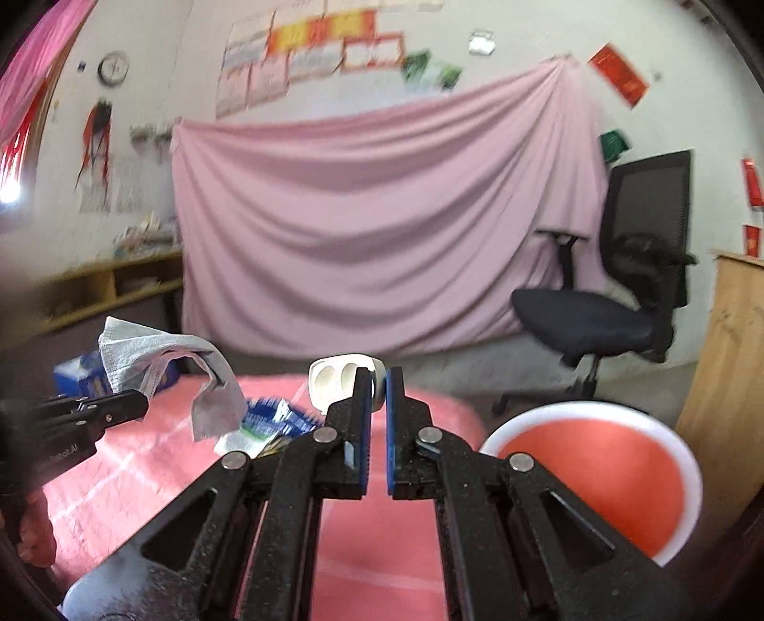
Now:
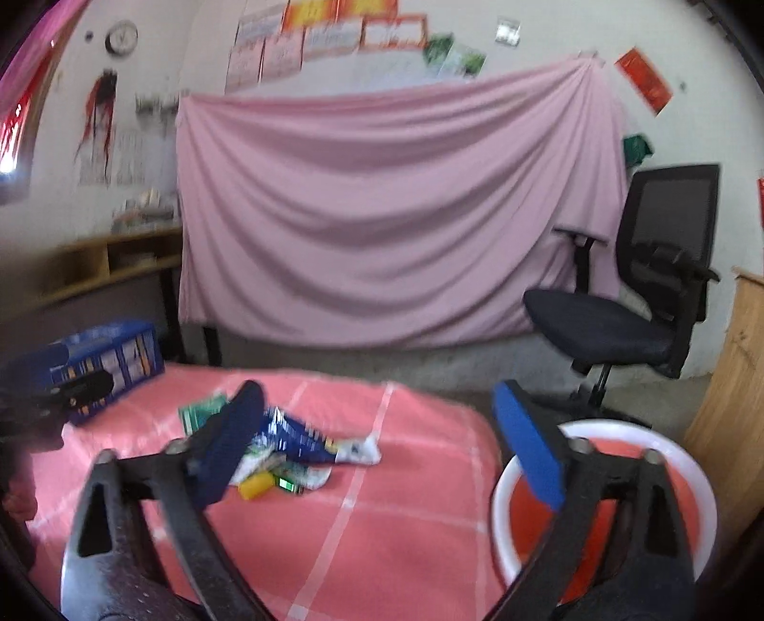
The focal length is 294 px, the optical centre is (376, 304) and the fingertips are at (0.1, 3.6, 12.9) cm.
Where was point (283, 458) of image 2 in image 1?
[289, 441]
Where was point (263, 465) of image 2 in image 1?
[269, 447]
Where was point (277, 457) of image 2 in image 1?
[283, 440]
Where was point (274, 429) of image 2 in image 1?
[279, 417]
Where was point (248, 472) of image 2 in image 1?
[256, 453]
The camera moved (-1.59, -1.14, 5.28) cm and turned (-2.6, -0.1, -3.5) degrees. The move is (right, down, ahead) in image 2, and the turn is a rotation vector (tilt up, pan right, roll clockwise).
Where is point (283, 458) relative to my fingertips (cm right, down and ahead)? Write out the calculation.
Match in image 1: (289, 441)
Lens distortion: too large to triangulate
Depth by eye ≈ 22.1 cm
Right of the camera ≈ -8.1 cm
Down from the camera ≈ 13.3 cm
Offset = (right, down, depth) - fingertips = (-8.1, 13.3, 22.1) - (0.1, 3.6, 12.9) = (-8.2, 9.7, 9.2) cm
Is that point where the fingertips would close? no
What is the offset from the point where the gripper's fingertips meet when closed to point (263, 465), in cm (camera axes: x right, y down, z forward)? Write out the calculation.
Match in image 1: (269, 447)
Lens distortion: too large to triangulate
Depth by eye ≈ 20.1 cm
Right of the camera ≈ -9.3 cm
Down from the camera ≈ 13.2 cm
Offset = (right, down, depth) - fingertips = (-9.3, 13.2, 20.1) - (0.1, 3.6, 12.9) = (-9.4, 9.6, 7.2) cm
Is that point where the fingertips would close? no
